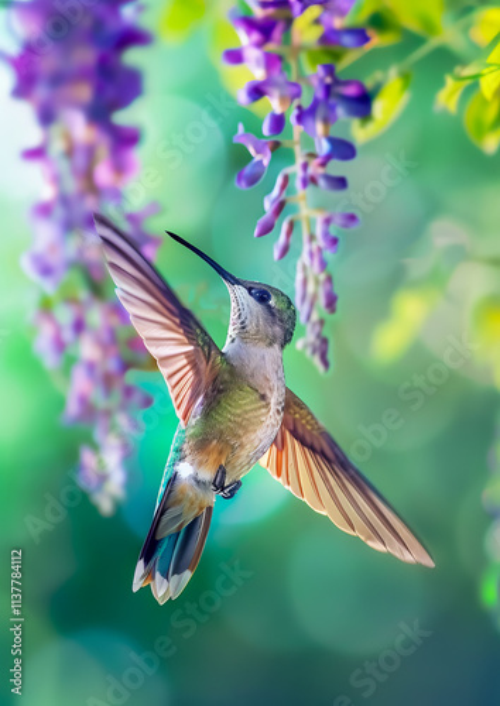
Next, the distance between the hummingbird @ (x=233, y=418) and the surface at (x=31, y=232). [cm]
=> 7.3 centimeters
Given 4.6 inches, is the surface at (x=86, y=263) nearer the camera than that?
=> no
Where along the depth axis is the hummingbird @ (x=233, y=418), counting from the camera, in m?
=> 0.256 meters
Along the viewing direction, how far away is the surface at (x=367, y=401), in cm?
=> 30.9 centimeters
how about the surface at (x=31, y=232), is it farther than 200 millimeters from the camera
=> yes
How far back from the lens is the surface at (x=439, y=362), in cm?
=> 30.9 centimeters
